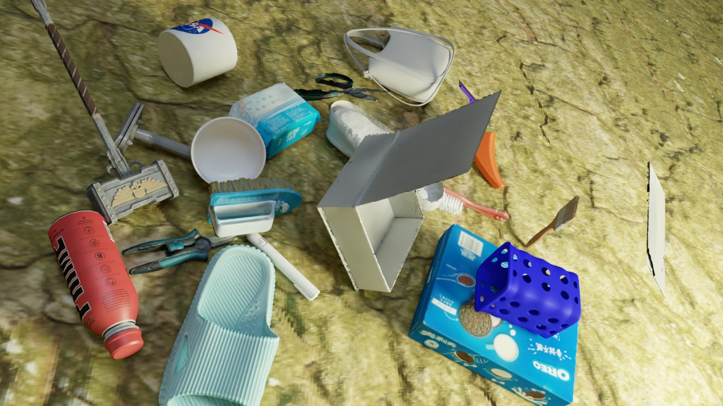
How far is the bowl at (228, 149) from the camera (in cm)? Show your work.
Edges: (190, 149), (265, 149)
Actual size across the view ≈ 10.9 cm
Apparent size = 265 - 190 = 75 px
Focal length ≈ 520 px
Depth = focal length · actual size / apparent size = 520 · 10.9 / 75 = 75.6 cm
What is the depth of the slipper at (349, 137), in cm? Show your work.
Edges: (329, 113), (442, 194)
Actual size across the view ≈ 23.3 cm
Apparent size = √((442 - 329)² + (194 - 113)²) = 139 px
Depth = focal length · actual size / apparent size = 520 · 23.3 / 139 = 87.2 cm
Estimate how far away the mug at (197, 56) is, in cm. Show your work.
Edges: (161, 65), (233, 36)
Actual size across the view ≈ 12.7 cm
Apparent size = √((233 - 161)² + (65 - 36)²) = 78 px
Depth = focal length · actual size / apparent size = 520 · 12.7 / 78 = 84.7 cm
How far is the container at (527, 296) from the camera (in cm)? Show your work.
Edges: (477, 271), (581, 311)
Actual size across the view ≈ 15.4 cm
Apparent size = √((581 - 477)² + (311 - 271)²) = 111 px
Depth = focal length · actual size / apparent size = 520 · 15.4 / 111 = 72.1 cm
